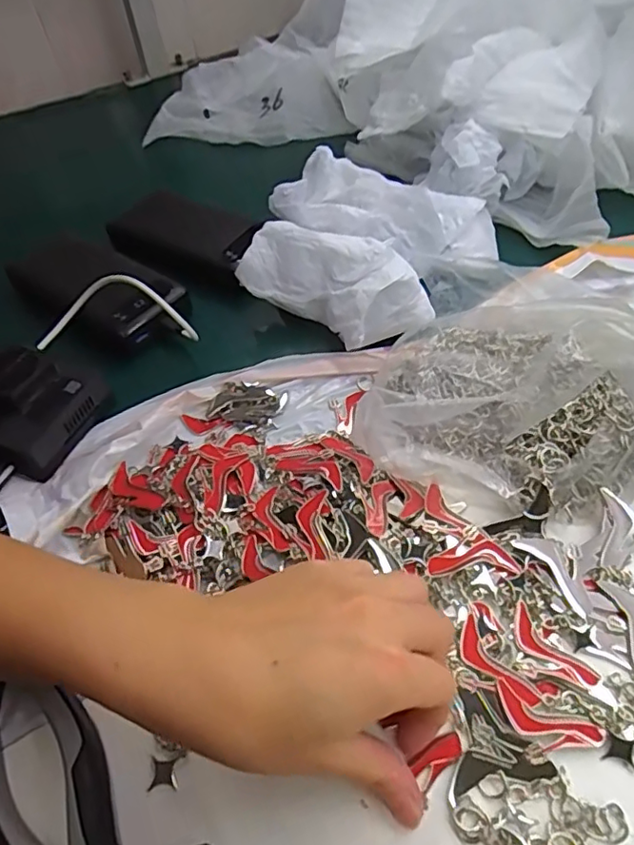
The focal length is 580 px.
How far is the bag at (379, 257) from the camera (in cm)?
44.6
